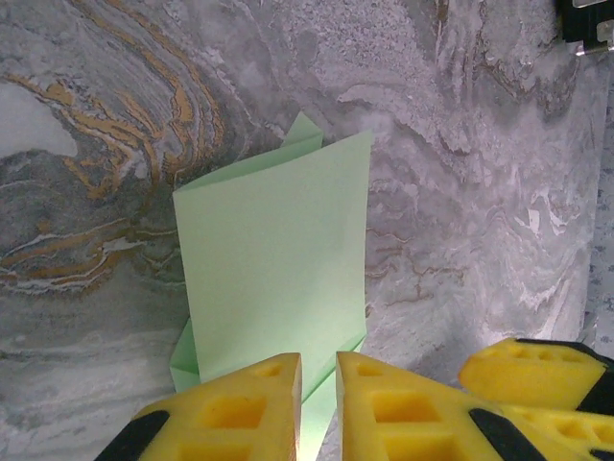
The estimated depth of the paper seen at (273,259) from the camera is 13.3 centimetres.
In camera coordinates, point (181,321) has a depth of 12.2 centimetres.
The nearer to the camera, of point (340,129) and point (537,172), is point (340,129).
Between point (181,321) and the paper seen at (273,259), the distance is 3.6 centimetres.
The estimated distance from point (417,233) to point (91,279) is 16.0 centimetres.
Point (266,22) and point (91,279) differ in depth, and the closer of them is point (91,279).
